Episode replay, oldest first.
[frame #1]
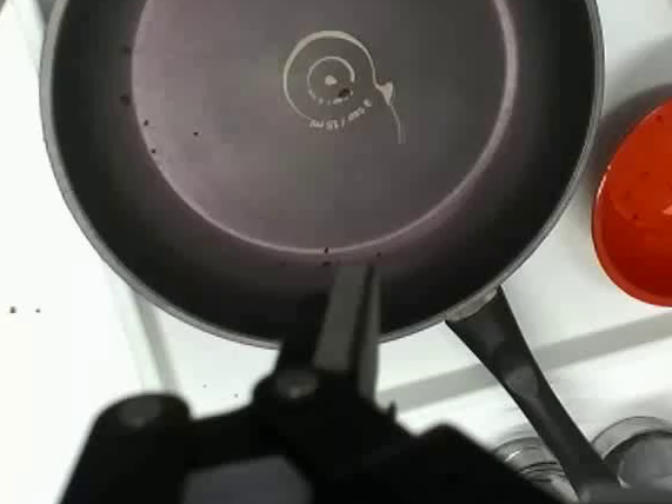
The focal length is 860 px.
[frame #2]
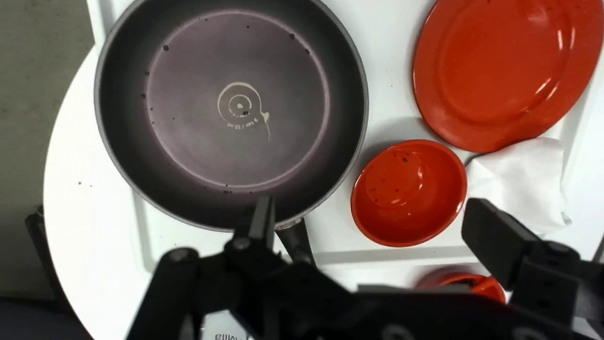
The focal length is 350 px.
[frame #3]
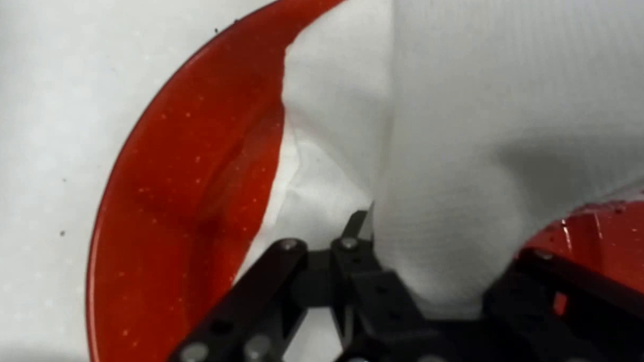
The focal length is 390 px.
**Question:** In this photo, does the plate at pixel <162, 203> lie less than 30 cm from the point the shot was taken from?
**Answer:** Yes.

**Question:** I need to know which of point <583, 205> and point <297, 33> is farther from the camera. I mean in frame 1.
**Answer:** point <583, 205>

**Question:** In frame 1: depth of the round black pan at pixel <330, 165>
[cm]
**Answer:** 55.7

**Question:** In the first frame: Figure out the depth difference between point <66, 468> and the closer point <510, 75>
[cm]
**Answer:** 8.3

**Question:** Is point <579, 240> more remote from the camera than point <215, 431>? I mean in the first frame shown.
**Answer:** Yes.

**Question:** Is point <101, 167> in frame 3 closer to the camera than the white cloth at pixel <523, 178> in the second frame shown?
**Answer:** Yes.

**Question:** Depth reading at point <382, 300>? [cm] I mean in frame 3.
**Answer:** 9.2

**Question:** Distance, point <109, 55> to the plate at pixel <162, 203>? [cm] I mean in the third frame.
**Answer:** 7.2

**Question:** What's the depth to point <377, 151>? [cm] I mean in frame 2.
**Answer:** 50.7

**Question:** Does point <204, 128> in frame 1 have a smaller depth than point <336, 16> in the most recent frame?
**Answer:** No.

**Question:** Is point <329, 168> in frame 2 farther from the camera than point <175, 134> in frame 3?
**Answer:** Yes.

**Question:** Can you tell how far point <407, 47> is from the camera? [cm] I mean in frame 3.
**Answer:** 11.3

